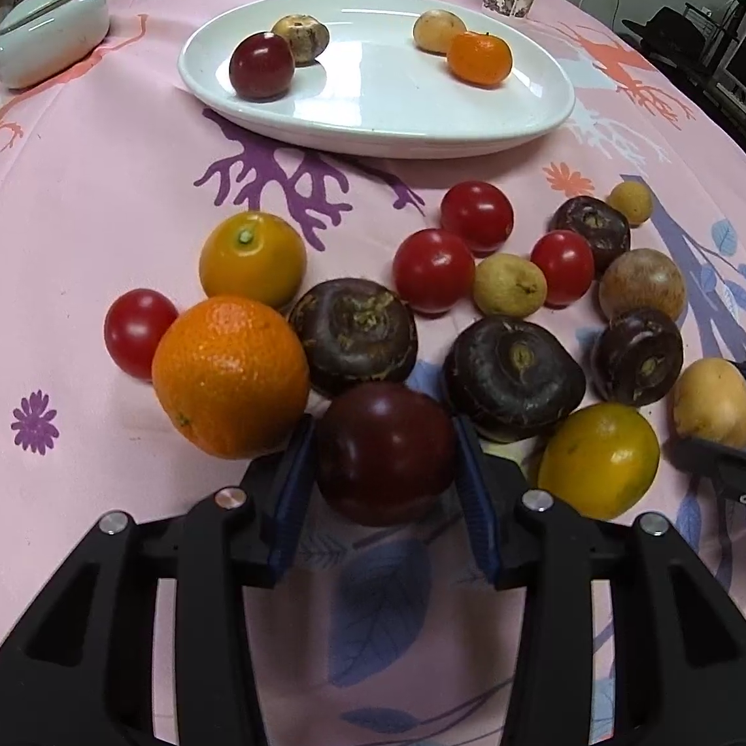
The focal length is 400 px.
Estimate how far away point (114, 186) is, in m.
0.16
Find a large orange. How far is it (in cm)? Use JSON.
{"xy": [229, 377], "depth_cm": 9.1}
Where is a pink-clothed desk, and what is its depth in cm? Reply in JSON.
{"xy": [56, 246], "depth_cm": 14.3}
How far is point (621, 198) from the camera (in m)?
0.19
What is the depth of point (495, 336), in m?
0.13
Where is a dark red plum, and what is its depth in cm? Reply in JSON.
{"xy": [386, 452], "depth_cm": 9.1}
